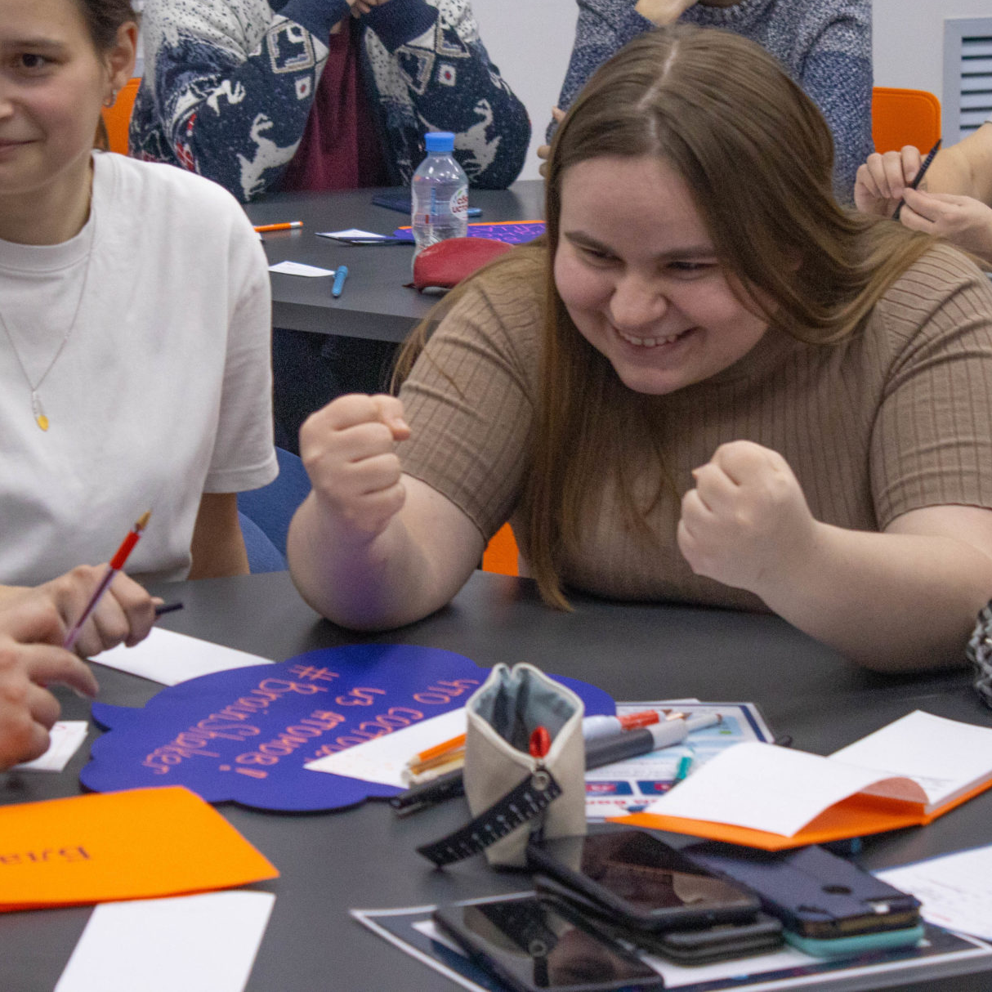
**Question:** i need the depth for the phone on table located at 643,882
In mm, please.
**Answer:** Roughly 1613 millimeters from the viewpoint.

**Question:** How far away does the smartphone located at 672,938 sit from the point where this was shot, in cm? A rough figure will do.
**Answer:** Roughly 156 centimeters from the viewpoint.

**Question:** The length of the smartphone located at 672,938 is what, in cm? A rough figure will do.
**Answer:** Roughly 14 centimeters at its longest.

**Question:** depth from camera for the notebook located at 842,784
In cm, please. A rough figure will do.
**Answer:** Roughly 173 centimeters from the viewpoint.

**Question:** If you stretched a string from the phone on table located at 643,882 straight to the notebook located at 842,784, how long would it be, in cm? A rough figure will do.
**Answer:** That's roughly 18 centimeters.

